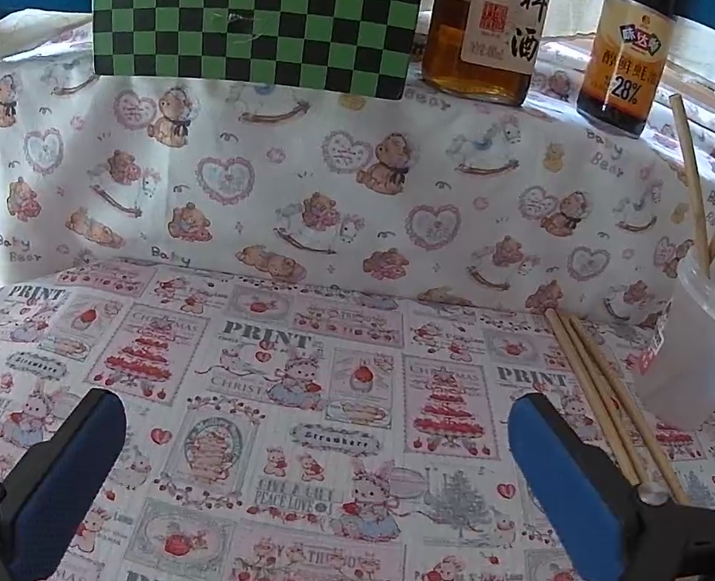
Seen from the camera, pixel (79,353) lies at a depth of 9in.
Pixel (646,412) is at a depth of 11in.
Judging by eye, pixel (656,287) is 13in from the camera.
